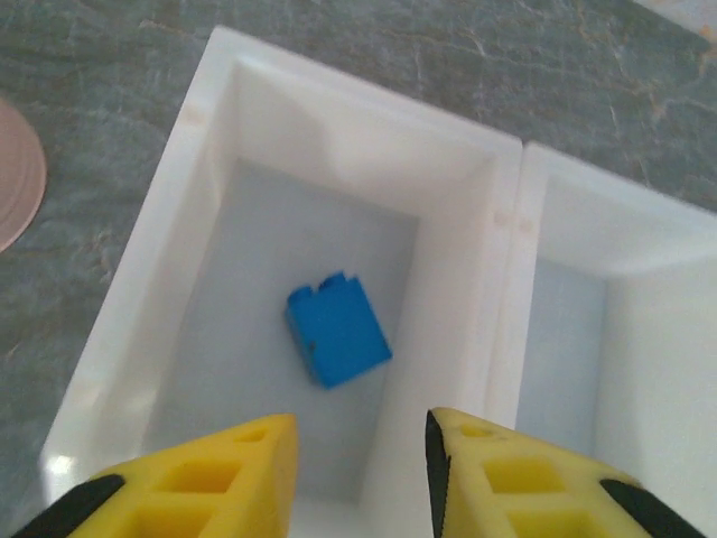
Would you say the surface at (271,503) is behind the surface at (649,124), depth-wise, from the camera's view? no
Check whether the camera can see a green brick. no
